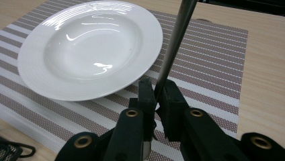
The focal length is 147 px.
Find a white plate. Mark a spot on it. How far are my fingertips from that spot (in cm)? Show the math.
Where the fingertips would meet: pixel (153, 89), depth ~ 11.2 cm
White plate: pixel (91, 50), depth ~ 24.5 cm
Ahead = object depth - fingertip depth = 24.5 - 11.2 = 13.3 cm
Right of the fingertips ~ -9.5 cm
Down from the fingertips ~ -5.7 cm
Distance = sqrt(ahead**2 + right**2 + down**2) = sqrt(13.3**2 + (-9.5)**2 + (-5.7)**2) = 17.3 cm
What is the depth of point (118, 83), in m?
0.17
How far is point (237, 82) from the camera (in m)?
0.20
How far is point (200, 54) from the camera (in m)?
0.24
